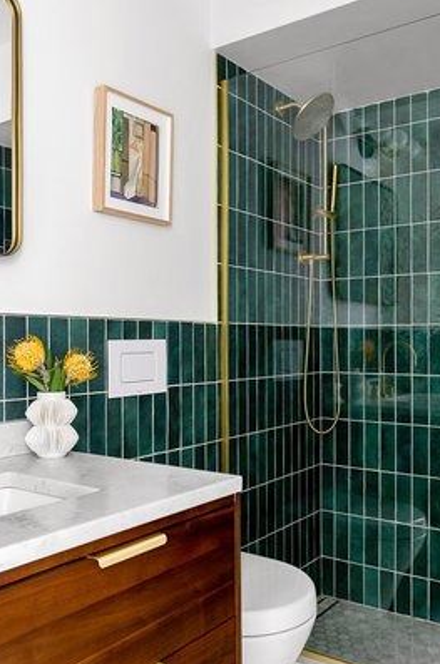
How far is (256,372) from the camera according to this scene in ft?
7.88

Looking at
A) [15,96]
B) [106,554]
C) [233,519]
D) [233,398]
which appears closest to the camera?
[106,554]

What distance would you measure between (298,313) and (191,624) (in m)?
1.35

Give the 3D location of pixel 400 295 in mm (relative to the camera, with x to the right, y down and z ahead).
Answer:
(576, -118, 2181)

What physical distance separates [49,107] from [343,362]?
1247mm

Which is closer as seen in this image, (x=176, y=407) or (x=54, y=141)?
(x=54, y=141)

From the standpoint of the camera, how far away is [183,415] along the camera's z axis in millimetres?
2152

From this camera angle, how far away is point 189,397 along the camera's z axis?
7.17 feet

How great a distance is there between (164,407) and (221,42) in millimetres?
1278

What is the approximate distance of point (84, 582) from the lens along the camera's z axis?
985 millimetres

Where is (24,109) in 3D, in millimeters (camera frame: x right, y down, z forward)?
(-483, -548, 1633)

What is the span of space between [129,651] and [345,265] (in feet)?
4.97

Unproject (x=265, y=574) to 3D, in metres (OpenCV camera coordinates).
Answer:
(0.13, 0.71, 1.96)

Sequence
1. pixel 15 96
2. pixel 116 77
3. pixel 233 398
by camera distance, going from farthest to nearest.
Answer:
pixel 233 398 > pixel 116 77 > pixel 15 96

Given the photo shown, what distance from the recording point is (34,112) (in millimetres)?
1662

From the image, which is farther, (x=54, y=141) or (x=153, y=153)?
(x=153, y=153)

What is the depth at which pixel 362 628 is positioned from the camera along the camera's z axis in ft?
7.43

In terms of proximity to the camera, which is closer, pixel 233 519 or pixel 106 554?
pixel 106 554

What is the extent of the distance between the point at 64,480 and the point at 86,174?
0.89 m

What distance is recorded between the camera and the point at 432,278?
2118 mm

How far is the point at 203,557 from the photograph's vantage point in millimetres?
1242

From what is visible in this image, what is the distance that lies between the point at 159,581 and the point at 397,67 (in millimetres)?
1719

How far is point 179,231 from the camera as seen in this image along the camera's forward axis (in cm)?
219
